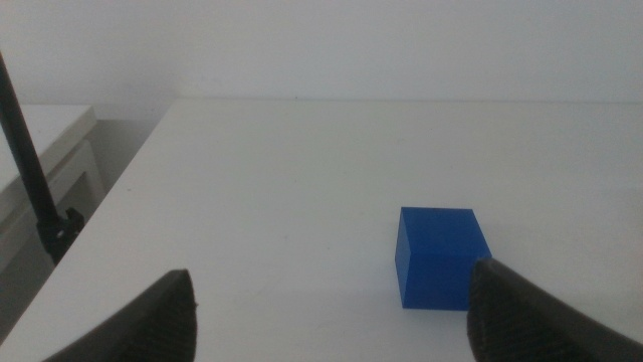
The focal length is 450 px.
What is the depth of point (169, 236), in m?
0.381
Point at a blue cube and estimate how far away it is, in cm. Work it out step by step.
Location: (439, 254)
Endpoints: (440, 309), (445, 208)
Size in pixels = sqrt((445 - 440)**2 + (309 - 208)**2) = 101 px
Real size ~ 6.8 cm
Depth = focal length * real size / size in pixels = 450 * 6.8 / 101 = 30.3 cm
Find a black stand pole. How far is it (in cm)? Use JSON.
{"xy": [30, 171], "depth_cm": 41.0}
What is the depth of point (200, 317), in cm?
30.8
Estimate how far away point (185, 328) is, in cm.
11.0
